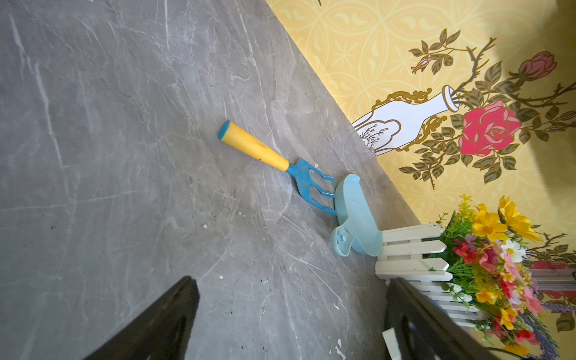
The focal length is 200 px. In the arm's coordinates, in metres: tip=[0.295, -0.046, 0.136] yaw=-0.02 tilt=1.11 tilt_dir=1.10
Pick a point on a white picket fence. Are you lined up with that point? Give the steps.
White picket fence: at (400, 261)
Going straight down, the gripper lands at: (195, 286)
Offset right in the picture ≈ 0.334 m
Offset up in the picture ≈ 0.035 m
Picture right, in the arm's axes = (cos(yaw), sin(yaw)) = (cos(-0.02), sin(-0.02)) = (1.000, -0.020)
Picture up, in the arm's axes = (-sin(yaw), cos(yaw)) = (0.020, 1.000)
Move = offset right * picture right + offset up * picture up = 0.334 * (1.000, -0.020) + 0.035 * (0.020, 1.000) = (0.335, 0.028) m
New position = tip + move = (0.295, -0.046) + (0.335, 0.028) = (0.630, -0.018) m
Length of the move = sqrt(0.335^2 + 0.028^2) = 0.336 m
Lined up (within 0.02 m)? 0.336 >= 0.02, so no
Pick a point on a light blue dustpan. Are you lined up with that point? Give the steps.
Light blue dustpan: at (346, 236)
Going straight down, the gripper lands at: (195, 286)
Offset right in the picture ≈ 0.204 m
Offset up in the picture ≈ 0.062 m
Picture right, in the arm's axes = (cos(yaw), sin(yaw)) = (cos(-0.02), sin(-0.02)) = (1.000, -0.020)
Picture up, in the arm's axes = (-sin(yaw), cos(yaw)) = (0.020, 1.000)
Move = offset right * picture right + offset up * picture up = 0.204 * (1.000, -0.020) + 0.062 * (0.020, 1.000) = (0.205, 0.058) m
New position = tip + move = (0.295, -0.046) + (0.205, 0.058) = (0.500, 0.012) m
Length of the move = sqrt(0.205^2 + 0.058^2) = 0.213 m
Lined up (within 0.02 m)? 0.213 >= 0.02, so no
